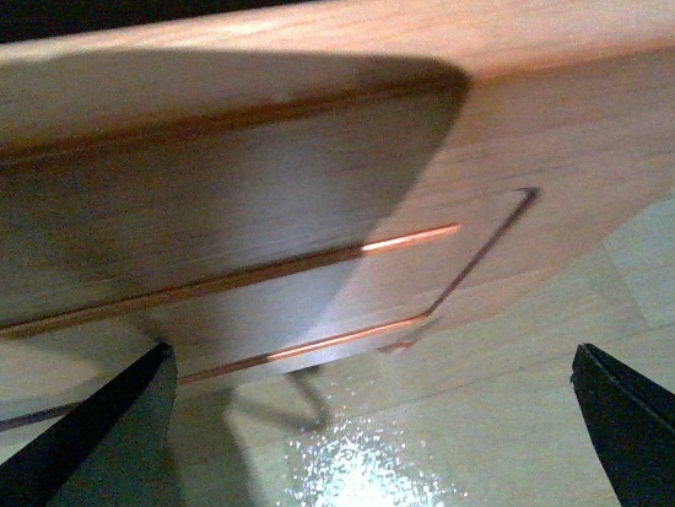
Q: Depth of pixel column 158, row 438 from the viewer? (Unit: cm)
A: 9.1 centimetres
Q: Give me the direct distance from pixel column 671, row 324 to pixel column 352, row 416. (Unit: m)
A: 0.327 metres
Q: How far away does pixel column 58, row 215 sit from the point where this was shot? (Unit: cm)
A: 5.6 centimetres
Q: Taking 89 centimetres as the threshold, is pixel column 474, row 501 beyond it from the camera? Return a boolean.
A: false
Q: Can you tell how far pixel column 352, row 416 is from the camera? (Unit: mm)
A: 429 millimetres
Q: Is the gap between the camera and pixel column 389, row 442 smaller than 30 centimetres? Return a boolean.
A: false
